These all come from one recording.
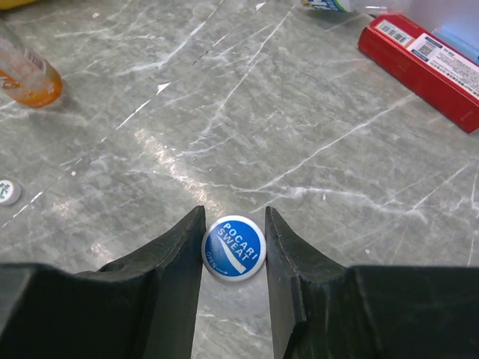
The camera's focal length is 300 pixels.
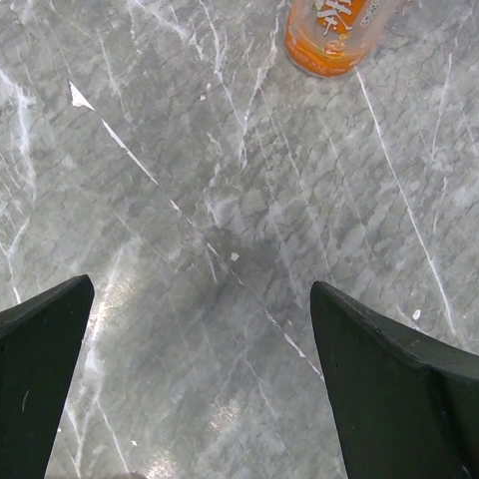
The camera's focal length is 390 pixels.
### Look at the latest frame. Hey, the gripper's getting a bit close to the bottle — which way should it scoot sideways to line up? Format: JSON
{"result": "right"}

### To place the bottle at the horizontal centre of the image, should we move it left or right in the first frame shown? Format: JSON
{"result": "right"}

